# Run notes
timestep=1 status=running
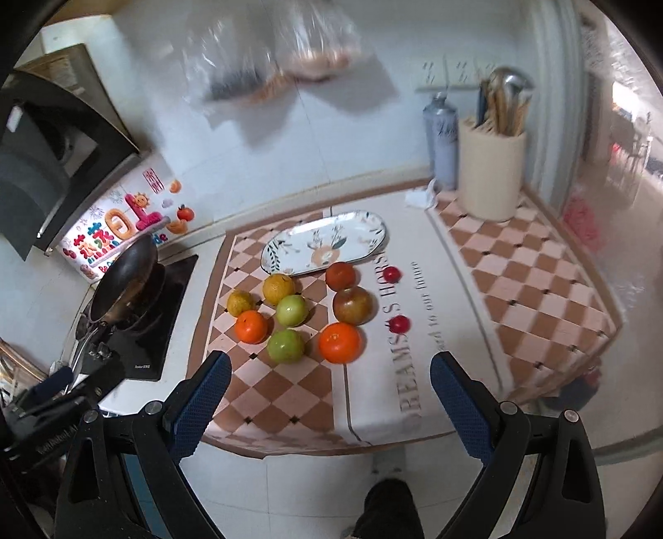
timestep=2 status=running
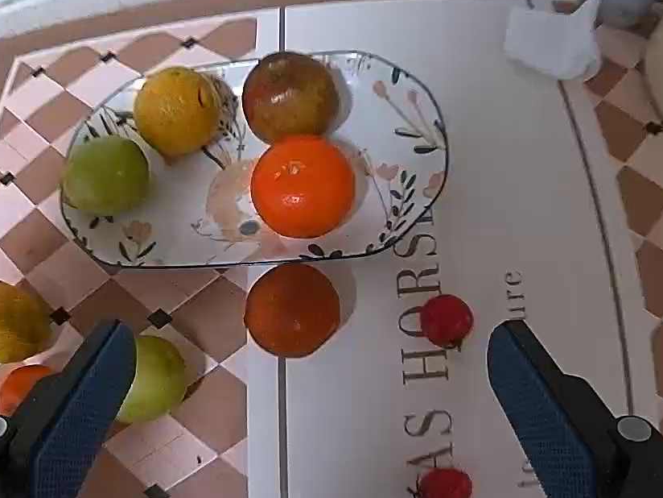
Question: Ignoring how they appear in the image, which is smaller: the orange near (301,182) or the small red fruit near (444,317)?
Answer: The small red fruit

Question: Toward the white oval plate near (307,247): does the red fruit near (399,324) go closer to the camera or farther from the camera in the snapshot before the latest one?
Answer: Farther

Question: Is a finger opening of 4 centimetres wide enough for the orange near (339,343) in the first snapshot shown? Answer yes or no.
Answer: No

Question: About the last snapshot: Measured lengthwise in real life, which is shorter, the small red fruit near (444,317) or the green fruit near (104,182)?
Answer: The small red fruit

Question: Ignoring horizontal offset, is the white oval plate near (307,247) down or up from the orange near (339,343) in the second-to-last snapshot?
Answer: Up

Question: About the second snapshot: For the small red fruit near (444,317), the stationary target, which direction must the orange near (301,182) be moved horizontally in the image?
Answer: Right

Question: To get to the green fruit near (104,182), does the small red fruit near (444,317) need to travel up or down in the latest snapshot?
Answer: Up

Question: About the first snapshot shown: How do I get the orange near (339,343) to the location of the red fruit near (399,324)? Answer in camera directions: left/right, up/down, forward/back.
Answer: Right 9.4 centimetres, up 2.3 centimetres and forward 1.7 centimetres

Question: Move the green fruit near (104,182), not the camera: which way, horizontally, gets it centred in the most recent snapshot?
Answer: Right

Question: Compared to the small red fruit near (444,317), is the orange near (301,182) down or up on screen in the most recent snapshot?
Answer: Up

